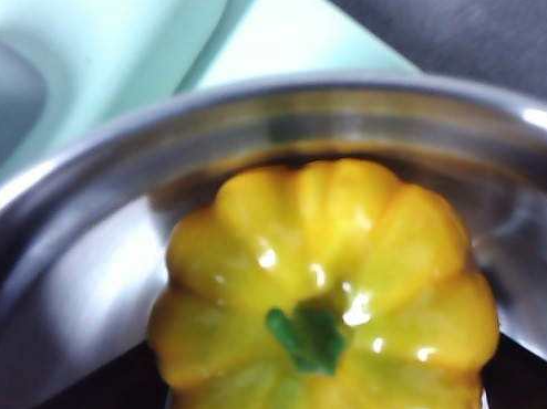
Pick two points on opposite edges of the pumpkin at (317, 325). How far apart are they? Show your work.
Real span ≈ 6.6 cm
Opposite edges: (149, 327), (497, 323)
Span in pixels = √((497 − 149)² + (327 − 323)²) = 348 px
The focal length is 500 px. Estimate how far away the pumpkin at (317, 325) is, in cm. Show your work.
Distance from the camera = focal length × real span ÷ span in pixels = 500 × 6.6 ÷ 348 = 9.5 cm
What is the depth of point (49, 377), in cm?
11.6
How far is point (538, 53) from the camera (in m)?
0.194
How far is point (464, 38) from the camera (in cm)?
19.2
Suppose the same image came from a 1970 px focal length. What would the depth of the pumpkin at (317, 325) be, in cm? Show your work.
Distance from the camera = focal length × real span ÷ span in pixels = 1970 × 6.6 ÷ 348 = 37.4 cm
